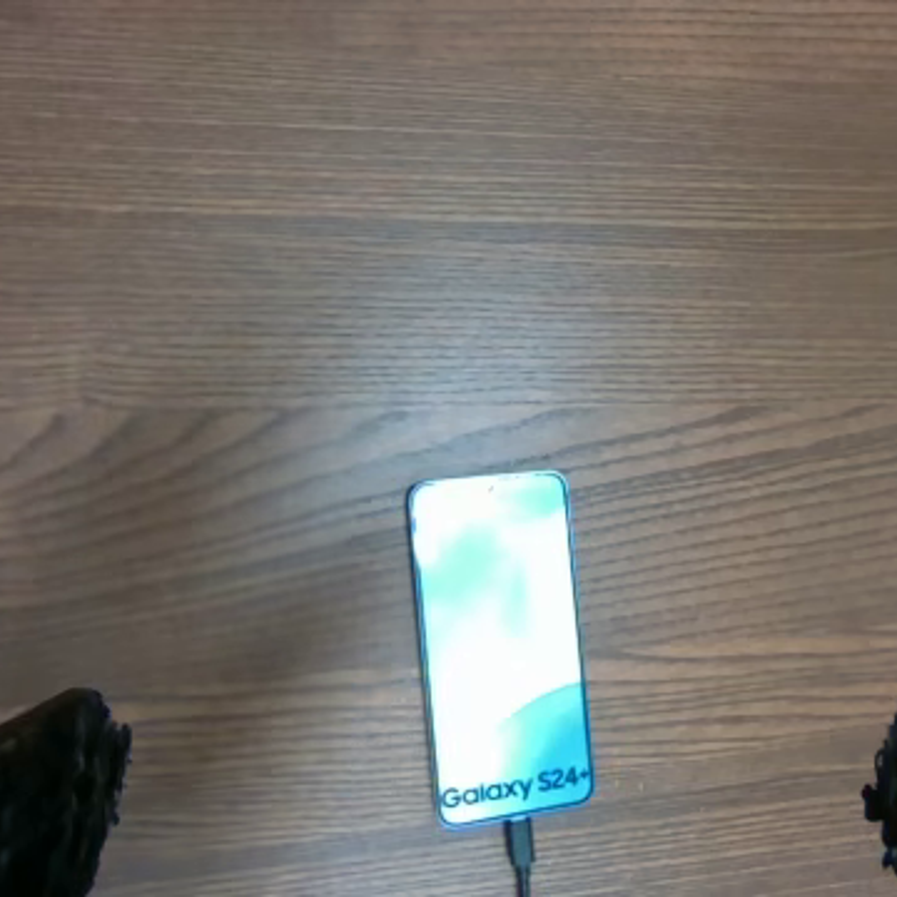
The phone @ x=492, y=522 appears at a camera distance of 38 centimeters.
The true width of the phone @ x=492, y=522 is 7 centimeters.
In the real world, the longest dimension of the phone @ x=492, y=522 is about 16 centimeters.
